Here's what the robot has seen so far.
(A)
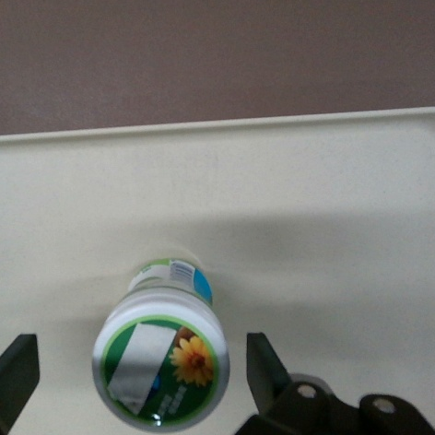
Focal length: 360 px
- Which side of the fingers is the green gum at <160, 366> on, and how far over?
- Compared with the fingertips, the green gum at <160, 366> sits off to the side by 8 millimeters to the right.
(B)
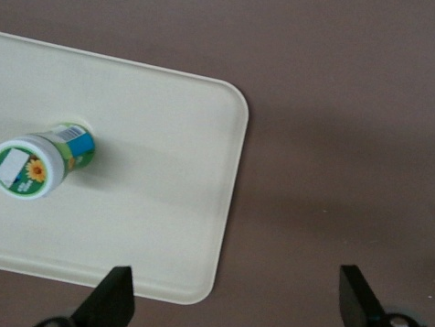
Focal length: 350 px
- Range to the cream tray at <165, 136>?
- The distance between the lens and the cream tray at <165, 136> is 374 millimeters.
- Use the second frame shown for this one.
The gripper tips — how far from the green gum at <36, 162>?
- Measured from the fingertips, the green gum at <36, 162> is 231 millimeters away.
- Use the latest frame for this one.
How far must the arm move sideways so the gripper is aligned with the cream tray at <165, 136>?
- The left/right displacement of the cream tray at <165, 136> relative to the tool tip is 92 millimeters to the left.
